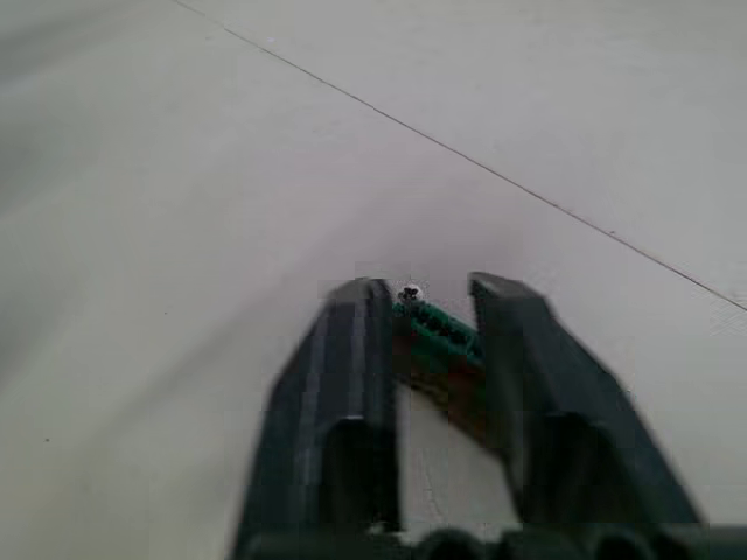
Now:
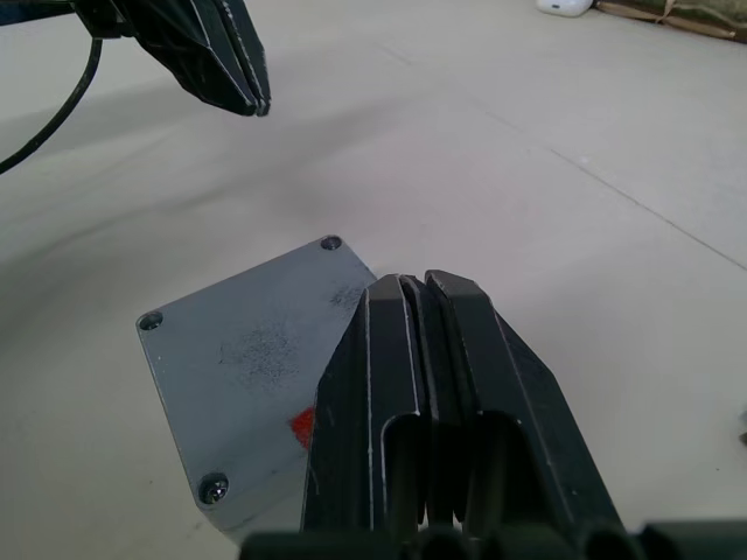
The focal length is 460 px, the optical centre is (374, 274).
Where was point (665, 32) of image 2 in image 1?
out of view
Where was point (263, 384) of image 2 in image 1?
out of view
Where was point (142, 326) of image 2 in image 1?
out of view
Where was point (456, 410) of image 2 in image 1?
on the gripper
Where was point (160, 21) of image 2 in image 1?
moved
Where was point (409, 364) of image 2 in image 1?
on the gripper
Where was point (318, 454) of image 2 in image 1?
on the gripper
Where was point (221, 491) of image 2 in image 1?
moved
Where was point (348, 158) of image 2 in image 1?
out of view
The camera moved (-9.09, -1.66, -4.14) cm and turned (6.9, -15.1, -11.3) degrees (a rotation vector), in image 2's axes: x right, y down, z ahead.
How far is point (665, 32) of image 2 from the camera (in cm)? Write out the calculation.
In image 1: out of view, so can't triangulate
Estimated depth ≈ 44.2 cm
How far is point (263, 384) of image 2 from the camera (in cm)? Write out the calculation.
In image 1: out of view, so can't triangulate
Estimated depth ≈ 12.0 cm
